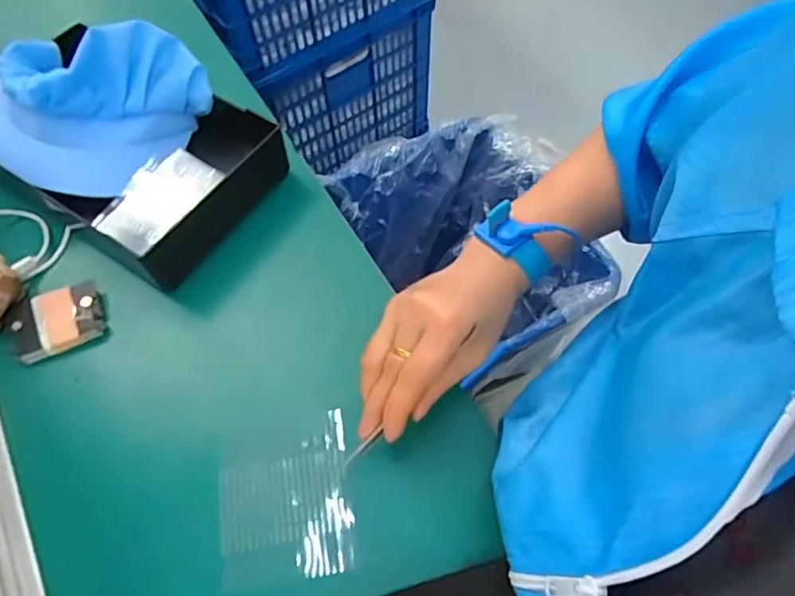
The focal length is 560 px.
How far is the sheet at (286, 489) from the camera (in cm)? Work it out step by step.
Edge pixels: (328, 411), (328, 577)
Actual size ≈ 11.4 cm
Size in pixels = 577 - 411 = 166 px
Distance from the camera = focal length · actual size / size in pixels = 560 · 11.4 / 166 = 38.5 cm
